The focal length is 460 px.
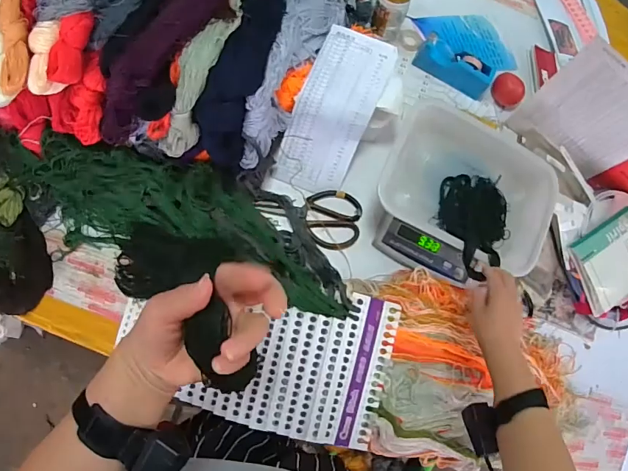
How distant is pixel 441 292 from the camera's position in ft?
2.471

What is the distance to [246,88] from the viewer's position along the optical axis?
604 mm

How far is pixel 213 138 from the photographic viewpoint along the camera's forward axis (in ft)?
2.131

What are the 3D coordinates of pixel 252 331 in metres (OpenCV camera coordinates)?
(-0.042, 0.065, 0.303)

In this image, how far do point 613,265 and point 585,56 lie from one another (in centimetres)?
38.0

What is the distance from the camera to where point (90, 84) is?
1.878 feet

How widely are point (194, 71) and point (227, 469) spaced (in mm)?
513

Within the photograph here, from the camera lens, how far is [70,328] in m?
0.712

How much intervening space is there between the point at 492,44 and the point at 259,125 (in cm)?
57.0

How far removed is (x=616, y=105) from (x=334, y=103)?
0.500m

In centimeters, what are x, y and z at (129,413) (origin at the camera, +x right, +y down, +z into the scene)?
(-14.6, 13.9, 31.9)

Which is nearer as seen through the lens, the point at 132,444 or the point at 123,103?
the point at 132,444

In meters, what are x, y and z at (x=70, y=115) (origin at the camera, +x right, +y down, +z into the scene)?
(-0.372, -0.196, 0.616)

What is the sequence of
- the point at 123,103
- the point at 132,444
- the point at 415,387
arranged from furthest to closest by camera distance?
the point at 415,387, the point at 123,103, the point at 132,444

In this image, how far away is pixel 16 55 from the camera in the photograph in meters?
0.508

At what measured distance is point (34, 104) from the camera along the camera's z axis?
1.958ft

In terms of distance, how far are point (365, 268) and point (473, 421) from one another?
0.341m

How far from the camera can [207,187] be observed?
72.6 cm

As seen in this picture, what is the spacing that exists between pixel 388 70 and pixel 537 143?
0.358 m

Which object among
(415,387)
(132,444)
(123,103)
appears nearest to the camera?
(132,444)

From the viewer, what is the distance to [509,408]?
473mm

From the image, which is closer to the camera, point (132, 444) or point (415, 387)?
point (132, 444)
